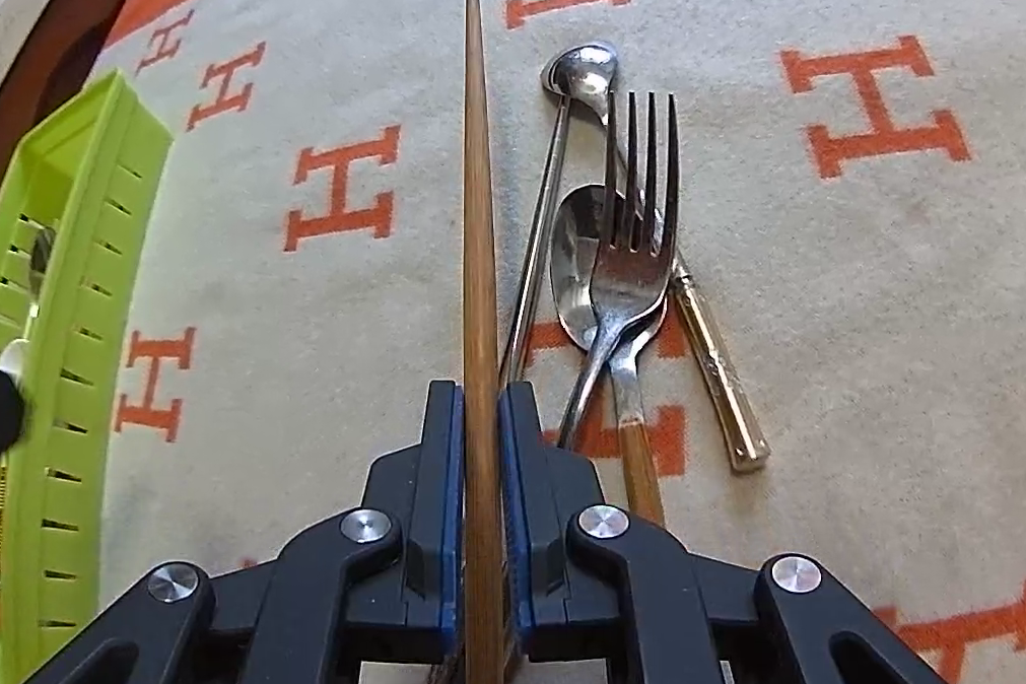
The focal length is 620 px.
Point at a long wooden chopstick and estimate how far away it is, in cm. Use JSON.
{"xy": [484, 523], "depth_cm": 10.1}
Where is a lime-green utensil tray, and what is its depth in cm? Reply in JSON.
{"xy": [10, 555], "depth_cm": 16.1}
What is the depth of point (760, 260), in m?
0.145
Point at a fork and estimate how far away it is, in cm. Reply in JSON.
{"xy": [630, 262], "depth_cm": 15.5}
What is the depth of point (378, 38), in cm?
24.9
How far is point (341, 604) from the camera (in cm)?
6.6
